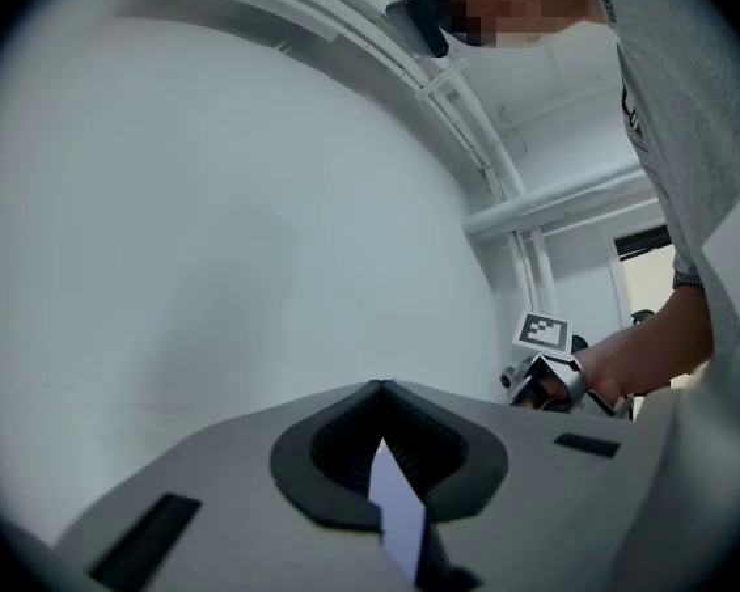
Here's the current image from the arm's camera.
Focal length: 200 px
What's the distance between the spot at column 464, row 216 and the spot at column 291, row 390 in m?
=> 1.652
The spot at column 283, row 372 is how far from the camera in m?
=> 0.447
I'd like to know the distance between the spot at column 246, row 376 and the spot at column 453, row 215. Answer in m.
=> 1.491
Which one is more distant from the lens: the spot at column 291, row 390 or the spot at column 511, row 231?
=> spot at column 511, row 231
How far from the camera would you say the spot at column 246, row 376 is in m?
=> 0.389
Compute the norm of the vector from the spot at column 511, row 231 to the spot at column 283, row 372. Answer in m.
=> 1.659
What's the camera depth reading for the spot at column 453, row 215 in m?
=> 1.308
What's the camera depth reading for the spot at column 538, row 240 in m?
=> 1.148
